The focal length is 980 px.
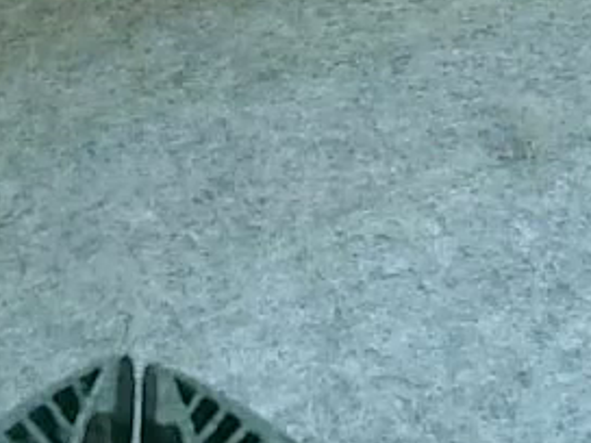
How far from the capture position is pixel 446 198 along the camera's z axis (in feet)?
0.927

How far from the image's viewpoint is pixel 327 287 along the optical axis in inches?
10.25

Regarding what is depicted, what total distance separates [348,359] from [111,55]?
16.1 cm

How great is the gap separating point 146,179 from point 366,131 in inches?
2.75

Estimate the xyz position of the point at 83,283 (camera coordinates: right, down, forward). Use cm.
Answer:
(-5.9, 1.7, 26.7)

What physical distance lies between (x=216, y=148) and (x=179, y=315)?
6.8 cm

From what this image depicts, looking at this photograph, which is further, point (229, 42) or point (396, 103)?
point (229, 42)

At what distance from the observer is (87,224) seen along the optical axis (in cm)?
28.4

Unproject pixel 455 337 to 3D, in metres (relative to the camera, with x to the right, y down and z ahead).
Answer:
(0.039, 0.028, 0.246)

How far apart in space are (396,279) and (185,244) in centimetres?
6.0

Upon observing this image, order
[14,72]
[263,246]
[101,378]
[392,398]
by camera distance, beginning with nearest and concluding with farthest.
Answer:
[101,378]
[392,398]
[263,246]
[14,72]

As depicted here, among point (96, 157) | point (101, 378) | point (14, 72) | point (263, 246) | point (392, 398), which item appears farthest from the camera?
point (14, 72)

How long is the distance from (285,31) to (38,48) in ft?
0.301

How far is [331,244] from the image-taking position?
0.272 m

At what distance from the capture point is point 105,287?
10.45 inches

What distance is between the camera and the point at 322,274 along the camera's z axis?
0.264 metres

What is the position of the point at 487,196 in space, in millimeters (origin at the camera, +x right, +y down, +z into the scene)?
(54, -7, 282)

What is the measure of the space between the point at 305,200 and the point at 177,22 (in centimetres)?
11.2

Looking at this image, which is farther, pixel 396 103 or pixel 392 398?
pixel 396 103

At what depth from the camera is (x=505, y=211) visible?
0.909 ft

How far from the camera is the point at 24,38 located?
14.21 inches

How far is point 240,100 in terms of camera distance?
322mm

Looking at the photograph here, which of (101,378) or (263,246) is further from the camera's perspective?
(263,246)
